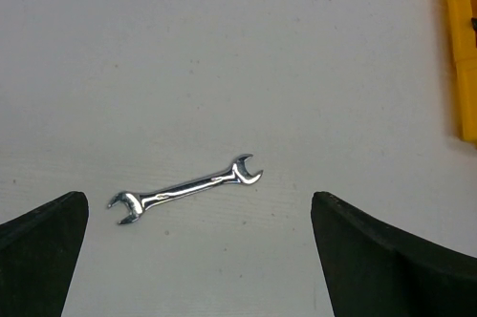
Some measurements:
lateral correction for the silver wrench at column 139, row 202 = left
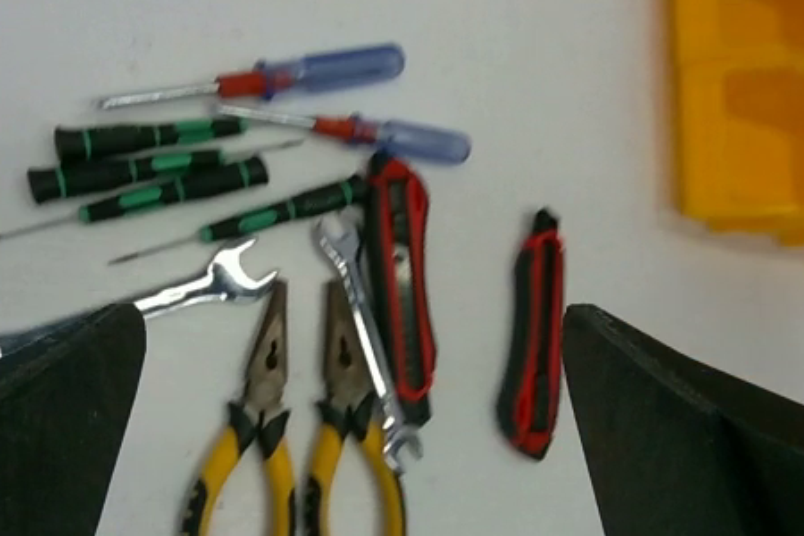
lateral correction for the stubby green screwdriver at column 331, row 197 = left
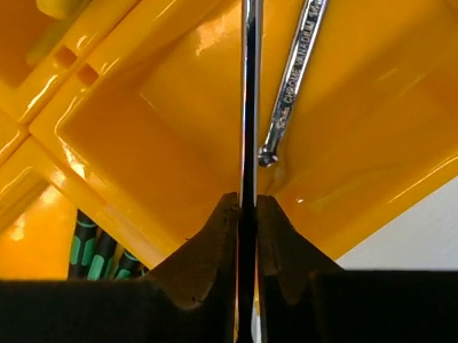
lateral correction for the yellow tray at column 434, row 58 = right
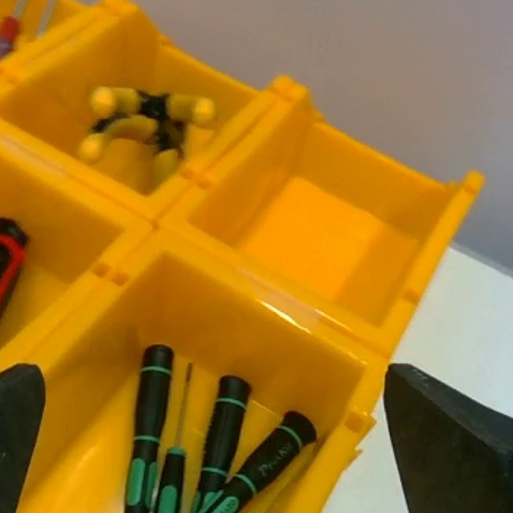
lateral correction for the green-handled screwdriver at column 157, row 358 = left
